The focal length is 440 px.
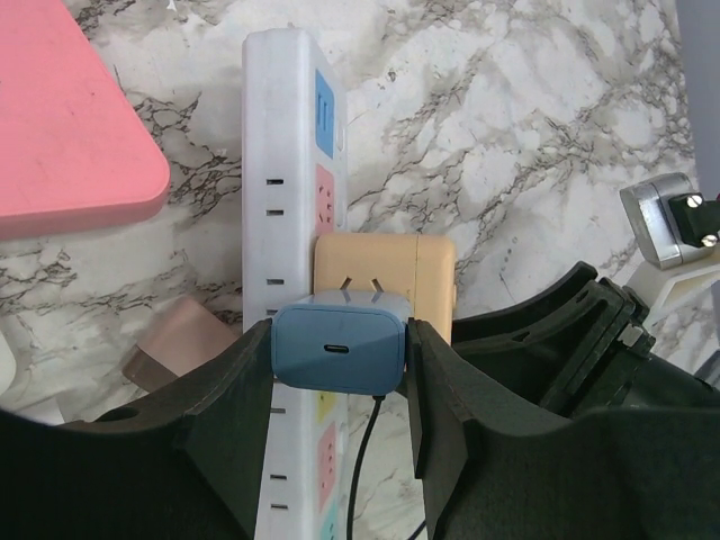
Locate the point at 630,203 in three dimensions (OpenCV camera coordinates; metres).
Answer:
(0.127, -0.034, 0.208)

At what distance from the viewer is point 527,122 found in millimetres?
376

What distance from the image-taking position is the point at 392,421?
304 millimetres

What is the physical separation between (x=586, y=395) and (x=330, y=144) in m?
0.165

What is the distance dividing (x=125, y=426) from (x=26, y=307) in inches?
6.84

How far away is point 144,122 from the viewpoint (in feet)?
0.711

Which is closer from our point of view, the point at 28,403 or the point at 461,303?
the point at 28,403

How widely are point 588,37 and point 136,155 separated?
0.440m

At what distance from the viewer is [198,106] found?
231 mm

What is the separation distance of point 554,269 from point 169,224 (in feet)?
1.068

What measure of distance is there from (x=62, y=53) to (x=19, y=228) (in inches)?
2.66

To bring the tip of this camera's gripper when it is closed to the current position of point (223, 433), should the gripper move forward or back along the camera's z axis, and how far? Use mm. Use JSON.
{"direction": "back", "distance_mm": 62}

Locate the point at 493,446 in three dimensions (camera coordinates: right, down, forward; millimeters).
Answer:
(16, 21, 53)

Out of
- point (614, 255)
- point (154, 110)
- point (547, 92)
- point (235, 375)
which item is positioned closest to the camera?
point (235, 375)

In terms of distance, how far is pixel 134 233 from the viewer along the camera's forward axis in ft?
0.707

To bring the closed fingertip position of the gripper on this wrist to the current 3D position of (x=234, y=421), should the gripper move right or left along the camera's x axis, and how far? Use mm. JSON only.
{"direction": "left", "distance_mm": 21}

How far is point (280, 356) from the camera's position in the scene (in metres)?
0.141

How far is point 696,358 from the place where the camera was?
1.884 ft

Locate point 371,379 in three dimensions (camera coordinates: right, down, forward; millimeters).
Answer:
(3, 33, 140)

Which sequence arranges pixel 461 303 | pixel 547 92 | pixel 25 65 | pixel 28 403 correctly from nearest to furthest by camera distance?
pixel 25 65
pixel 28 403
pixel 461 303
pixel 547 92

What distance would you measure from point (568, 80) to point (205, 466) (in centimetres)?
45.2

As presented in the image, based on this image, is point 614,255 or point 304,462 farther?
point 614,255

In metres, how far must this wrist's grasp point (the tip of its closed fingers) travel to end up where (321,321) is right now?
0.014

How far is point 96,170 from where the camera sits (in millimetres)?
164

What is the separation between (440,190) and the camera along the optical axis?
324mm

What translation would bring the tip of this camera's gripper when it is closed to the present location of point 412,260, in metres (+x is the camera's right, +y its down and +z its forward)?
(0.026, -0.025, 0.029)

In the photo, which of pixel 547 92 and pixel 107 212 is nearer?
pixel 107 212
